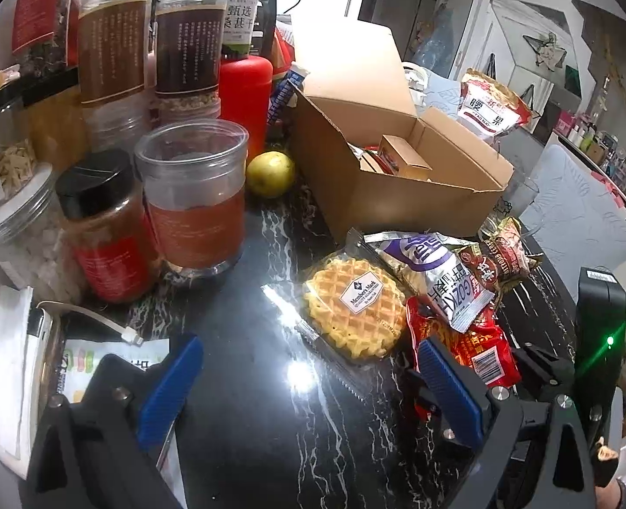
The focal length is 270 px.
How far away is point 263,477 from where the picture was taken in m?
0.121

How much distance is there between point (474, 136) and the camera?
331 mm

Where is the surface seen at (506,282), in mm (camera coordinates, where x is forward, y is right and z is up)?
(199, 180, -25)

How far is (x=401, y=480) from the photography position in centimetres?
12.8

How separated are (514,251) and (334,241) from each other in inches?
7.08

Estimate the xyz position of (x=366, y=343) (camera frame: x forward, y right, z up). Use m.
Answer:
(0.180, 0.038, -0.063)

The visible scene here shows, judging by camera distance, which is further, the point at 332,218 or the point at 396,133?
the point at 396,133

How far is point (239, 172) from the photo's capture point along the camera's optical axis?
17.7 cm

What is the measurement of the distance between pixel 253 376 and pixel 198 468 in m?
0.078

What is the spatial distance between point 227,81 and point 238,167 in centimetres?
12.0

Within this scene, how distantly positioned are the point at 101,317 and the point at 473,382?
0.802ft

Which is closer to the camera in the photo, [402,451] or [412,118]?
[402,451]

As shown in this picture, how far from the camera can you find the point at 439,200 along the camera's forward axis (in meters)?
0.255

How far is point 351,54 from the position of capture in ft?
1.276

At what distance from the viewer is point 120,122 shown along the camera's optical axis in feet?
0.468

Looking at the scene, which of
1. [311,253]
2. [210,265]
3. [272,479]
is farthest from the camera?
[311,253]

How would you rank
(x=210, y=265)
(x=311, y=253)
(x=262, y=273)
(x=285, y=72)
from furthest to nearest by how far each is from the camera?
(x=285, y=72)
(x=311, y=253)
(x=262, y=273)
(x=210, y=265)

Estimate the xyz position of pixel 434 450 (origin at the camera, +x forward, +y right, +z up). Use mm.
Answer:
(145, 93, -148)

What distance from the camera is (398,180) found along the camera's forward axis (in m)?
0.224

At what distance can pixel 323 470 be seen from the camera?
5.12 inches

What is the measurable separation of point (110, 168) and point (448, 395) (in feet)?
0.698

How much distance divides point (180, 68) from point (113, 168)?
0.093 metres

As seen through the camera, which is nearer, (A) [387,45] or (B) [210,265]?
(B) [210,265]
